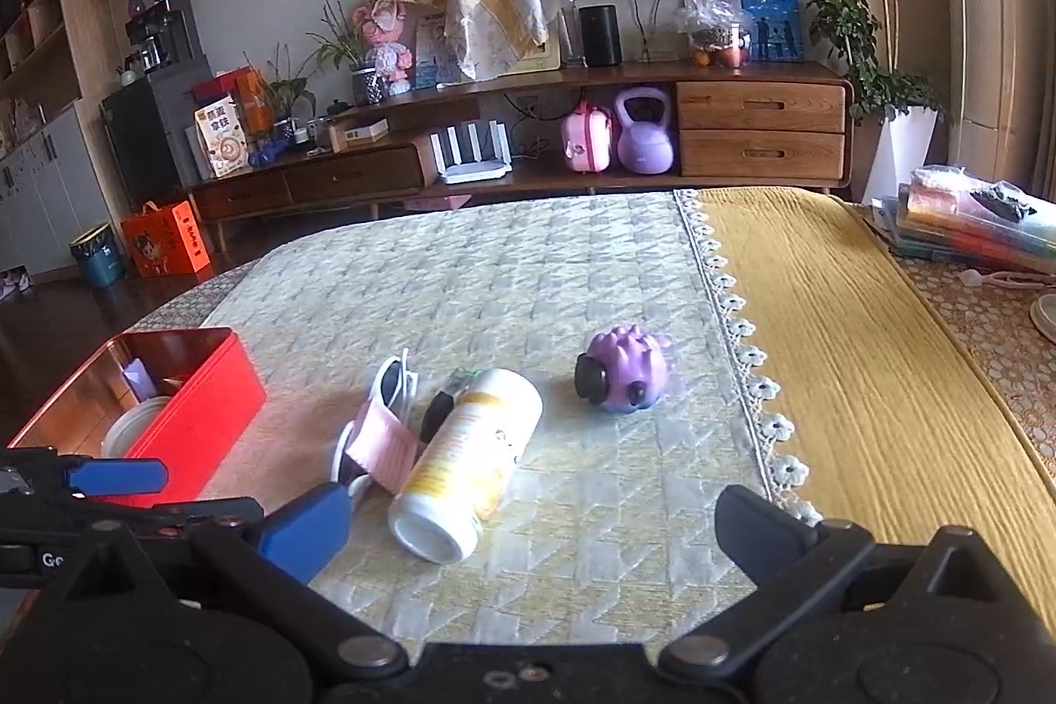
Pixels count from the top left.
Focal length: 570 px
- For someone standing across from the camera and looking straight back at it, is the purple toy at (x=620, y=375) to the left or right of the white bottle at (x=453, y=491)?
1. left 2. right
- 1.
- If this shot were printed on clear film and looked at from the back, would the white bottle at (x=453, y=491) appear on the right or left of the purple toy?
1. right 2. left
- 1.
